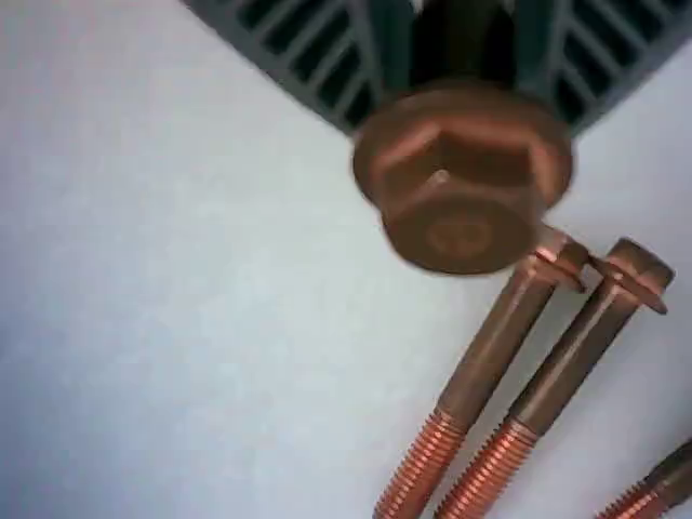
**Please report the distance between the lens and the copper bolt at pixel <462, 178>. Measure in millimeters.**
approximately 73 millimeters

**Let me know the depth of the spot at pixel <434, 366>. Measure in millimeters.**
approximately 239 millimeters

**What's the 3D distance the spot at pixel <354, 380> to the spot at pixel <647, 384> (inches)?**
approximately 5.5 inches

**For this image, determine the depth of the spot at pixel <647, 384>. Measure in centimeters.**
approximately 23.7 centimeters

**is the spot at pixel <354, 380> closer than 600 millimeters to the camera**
yes

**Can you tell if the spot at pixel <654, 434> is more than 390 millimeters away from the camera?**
no

